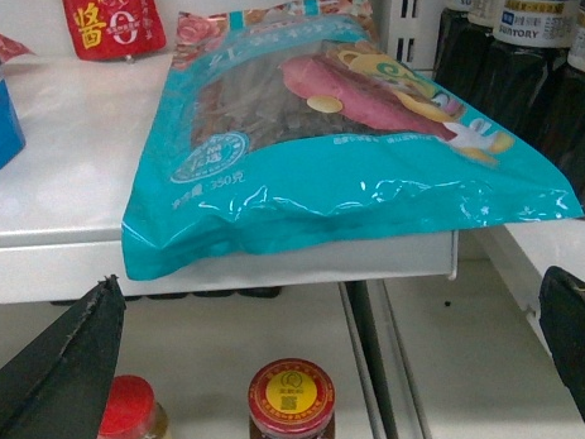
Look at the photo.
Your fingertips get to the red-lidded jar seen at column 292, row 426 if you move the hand 1 mm to the left, 269 mm down and 157 mm forward.
